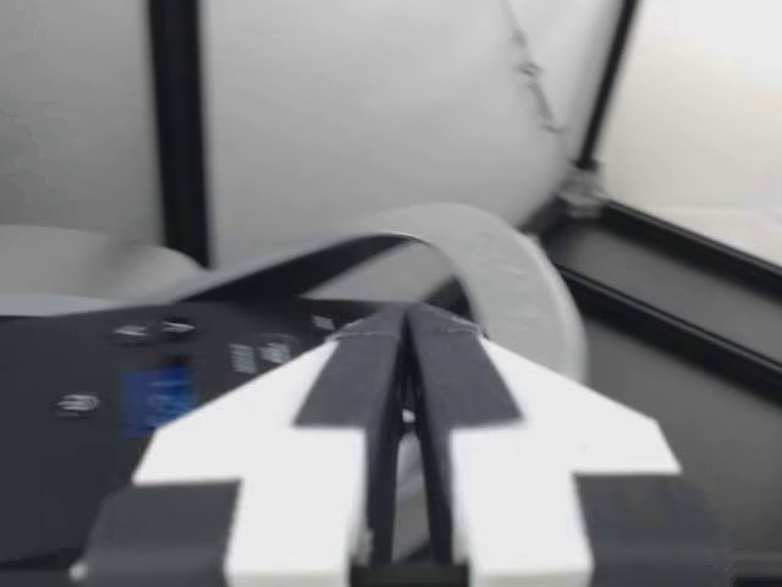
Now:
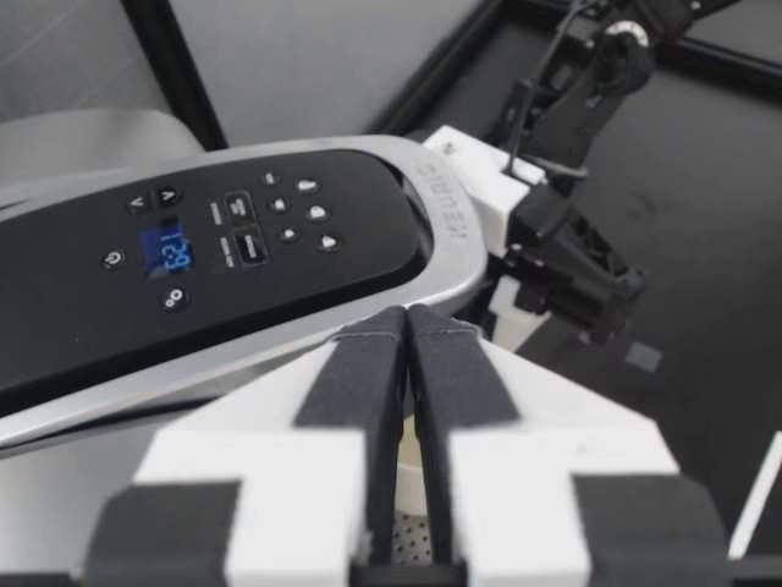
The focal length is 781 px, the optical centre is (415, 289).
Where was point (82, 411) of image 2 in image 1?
out of view
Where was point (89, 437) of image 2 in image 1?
out of view
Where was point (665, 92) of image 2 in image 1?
[667, 372]
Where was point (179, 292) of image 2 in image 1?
hidden
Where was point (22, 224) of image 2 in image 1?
out of view
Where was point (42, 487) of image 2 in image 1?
out of view
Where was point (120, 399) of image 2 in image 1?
out of view
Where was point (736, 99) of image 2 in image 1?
[739, 393]
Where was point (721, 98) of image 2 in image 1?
[725, 389]
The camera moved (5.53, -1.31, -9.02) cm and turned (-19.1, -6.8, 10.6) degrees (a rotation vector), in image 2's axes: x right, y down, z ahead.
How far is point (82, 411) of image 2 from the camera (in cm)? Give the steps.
Same point in image 1: out of view, so can't triangulate
Depth by eye ~ 25.9 cm
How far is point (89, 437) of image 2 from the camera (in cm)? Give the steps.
Same point in image 1: out of view, so can't triangulate
Depth by eye ~ 25.7 cm
